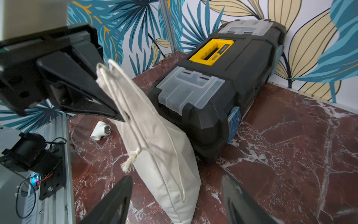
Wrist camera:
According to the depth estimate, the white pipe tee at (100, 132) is 46.7 centimetres from the camera.
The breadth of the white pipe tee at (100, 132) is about 5.7 centimetres.
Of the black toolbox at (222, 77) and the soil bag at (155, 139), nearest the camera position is the soil bag.
